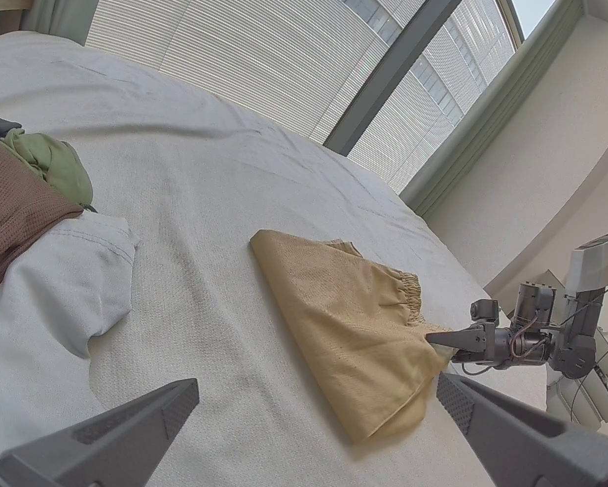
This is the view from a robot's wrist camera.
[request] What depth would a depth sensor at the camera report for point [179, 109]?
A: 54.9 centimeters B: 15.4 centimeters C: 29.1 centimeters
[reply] A
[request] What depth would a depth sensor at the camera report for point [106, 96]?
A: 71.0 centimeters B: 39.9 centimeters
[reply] B
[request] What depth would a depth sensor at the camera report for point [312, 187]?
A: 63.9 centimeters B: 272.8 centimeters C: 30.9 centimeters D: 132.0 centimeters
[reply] A
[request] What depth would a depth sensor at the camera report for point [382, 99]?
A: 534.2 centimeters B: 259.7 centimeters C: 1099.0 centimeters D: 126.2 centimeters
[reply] D
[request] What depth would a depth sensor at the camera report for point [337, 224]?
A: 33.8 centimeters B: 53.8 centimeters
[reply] B
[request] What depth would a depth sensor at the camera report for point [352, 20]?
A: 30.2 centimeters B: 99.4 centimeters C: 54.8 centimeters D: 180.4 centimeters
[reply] B
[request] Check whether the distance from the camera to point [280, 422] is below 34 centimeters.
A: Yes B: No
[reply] A
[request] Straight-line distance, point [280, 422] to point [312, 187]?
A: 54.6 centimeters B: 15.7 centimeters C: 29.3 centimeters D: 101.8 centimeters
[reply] A
